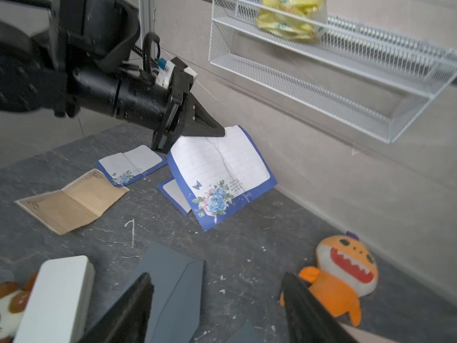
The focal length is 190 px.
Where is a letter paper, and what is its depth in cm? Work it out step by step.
Location: (221, 170)
Endpoints: (199, 136), (241, 207)
Size in pixels = sqrt((241 - 199)**2 + (207 - 136)**2) = 82 px
True size ~ 11.0 cm
Distance = focal length * true size / size in pixels = 190 * 11.0 / 82 = 25.5 cm
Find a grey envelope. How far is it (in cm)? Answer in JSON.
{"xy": [178, 282], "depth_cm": 38.6}
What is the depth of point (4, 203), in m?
0.42
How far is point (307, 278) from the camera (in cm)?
42.0
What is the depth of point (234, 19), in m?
0.45
